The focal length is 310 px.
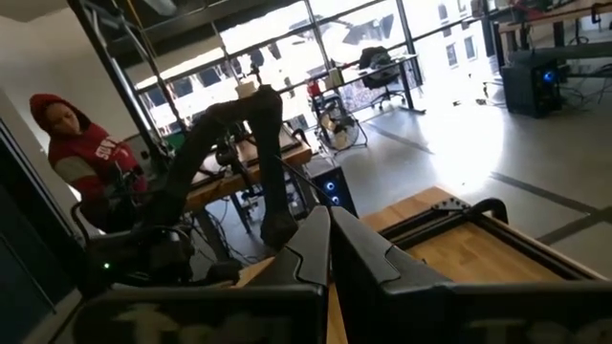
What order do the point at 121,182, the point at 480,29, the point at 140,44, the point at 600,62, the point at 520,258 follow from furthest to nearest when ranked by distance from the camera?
the point at 480,29, the point at 600,62, the point at 140,44, the point at 121,182, the point at 520,258

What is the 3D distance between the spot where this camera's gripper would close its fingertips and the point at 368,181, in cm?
302.1

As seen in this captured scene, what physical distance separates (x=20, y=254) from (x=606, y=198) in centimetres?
417.6

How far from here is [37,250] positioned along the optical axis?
8.845ft

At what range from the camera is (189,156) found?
1.695 ft

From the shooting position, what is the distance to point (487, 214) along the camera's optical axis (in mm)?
641

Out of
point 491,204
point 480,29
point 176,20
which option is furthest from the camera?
point 480,29

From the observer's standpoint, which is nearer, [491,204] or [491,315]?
[491,315]

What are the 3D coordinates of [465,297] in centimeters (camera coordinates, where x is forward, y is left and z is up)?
(3.6, -1.9, -1.5)

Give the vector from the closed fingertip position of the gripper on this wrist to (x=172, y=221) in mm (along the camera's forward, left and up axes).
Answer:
(375, 215, -63)

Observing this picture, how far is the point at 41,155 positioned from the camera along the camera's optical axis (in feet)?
9.802

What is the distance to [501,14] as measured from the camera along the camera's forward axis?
11.629 feet

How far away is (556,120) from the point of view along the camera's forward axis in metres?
2.765

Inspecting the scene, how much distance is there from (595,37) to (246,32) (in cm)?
389.0

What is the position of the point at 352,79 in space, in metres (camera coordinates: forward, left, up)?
(4.483, -0.698, 1.285)

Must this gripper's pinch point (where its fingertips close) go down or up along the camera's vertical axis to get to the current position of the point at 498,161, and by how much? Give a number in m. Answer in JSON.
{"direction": "up", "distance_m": 0.075}

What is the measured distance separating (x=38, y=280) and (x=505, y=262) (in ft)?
11.249

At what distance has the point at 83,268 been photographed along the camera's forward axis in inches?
21.04

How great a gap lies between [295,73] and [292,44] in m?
0.403

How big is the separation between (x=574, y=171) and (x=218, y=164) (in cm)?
231.6

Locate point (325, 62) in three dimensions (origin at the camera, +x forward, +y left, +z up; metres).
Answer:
(4.587, -0.320, 1.569)

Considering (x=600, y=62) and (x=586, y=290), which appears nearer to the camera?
(x=586, y=290)

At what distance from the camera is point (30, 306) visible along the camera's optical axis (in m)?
2.497

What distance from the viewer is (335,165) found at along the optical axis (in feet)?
7.586

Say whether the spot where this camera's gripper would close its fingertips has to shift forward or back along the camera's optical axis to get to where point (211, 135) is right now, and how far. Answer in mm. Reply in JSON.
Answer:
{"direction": "forward", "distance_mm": 418}

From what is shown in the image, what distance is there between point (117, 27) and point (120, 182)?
3.302ft
